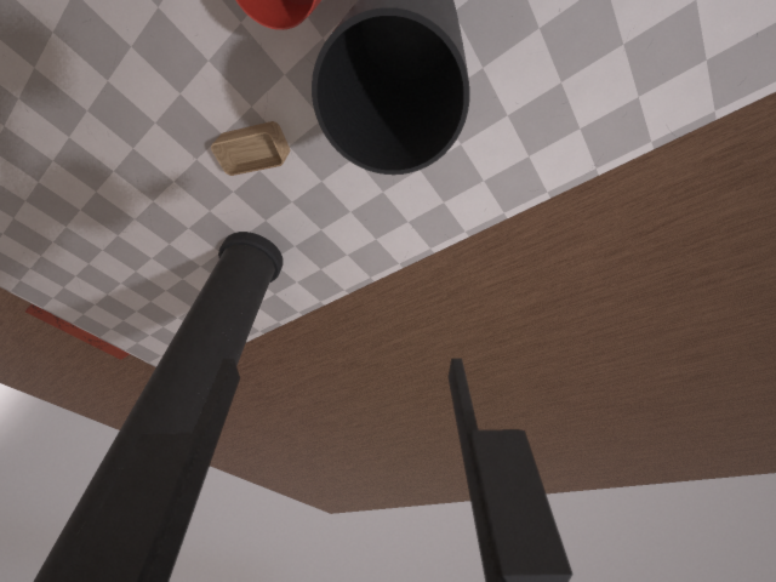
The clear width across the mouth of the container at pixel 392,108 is 9 cm.
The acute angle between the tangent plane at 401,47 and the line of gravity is 90 degrees.
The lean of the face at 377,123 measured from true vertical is 1 degree.
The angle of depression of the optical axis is 43 degrees.
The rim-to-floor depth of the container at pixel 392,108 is 17 cm.
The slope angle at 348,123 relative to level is 89 degrees.
